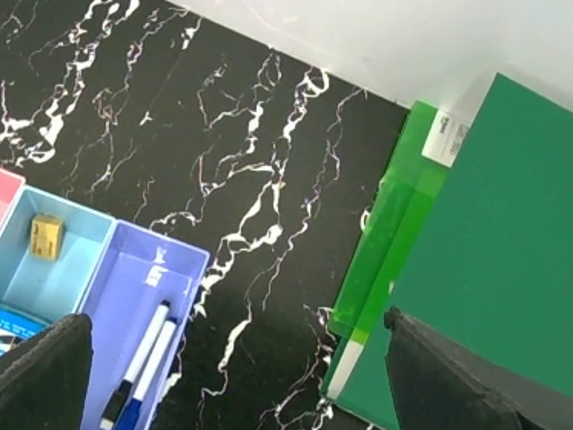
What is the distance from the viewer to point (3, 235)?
42.4 centimetres

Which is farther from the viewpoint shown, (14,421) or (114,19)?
(114,19)

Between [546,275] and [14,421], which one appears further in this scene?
[546,275]

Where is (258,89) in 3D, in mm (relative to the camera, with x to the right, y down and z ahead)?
(-28, -121, 594)

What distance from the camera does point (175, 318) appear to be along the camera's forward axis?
0.48 meters

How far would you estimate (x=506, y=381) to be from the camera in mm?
100

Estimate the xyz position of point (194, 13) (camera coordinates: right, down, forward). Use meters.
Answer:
(-0.094, -0.203, 0.612)

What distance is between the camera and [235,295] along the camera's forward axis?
512mm

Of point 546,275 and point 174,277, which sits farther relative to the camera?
point 174,277

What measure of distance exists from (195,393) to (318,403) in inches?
4.01

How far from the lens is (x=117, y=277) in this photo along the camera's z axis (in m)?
0.49

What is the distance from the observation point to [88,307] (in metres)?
0.43

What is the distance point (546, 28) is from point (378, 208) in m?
0.20

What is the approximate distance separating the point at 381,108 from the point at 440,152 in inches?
2.90

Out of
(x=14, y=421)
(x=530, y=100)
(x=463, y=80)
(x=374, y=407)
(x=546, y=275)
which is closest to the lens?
(x=14, y=421)

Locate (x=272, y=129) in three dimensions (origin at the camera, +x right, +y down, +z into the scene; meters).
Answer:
(-0.014, -0.081, 0.580)

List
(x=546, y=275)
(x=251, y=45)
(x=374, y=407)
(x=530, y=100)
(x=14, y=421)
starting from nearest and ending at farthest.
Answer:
1. (x=14, y=421)
2. (x=374, y=407)
3. (x=546, y=275)
4. (x=530, y=100)
5. (x=251, y=45)

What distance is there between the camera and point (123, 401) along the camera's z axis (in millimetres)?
446

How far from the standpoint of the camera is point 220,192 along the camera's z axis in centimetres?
54.5

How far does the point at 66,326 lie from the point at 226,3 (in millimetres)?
511

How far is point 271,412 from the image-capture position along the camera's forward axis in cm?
48.1

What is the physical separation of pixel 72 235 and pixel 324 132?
0.836 feet

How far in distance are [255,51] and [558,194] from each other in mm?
311
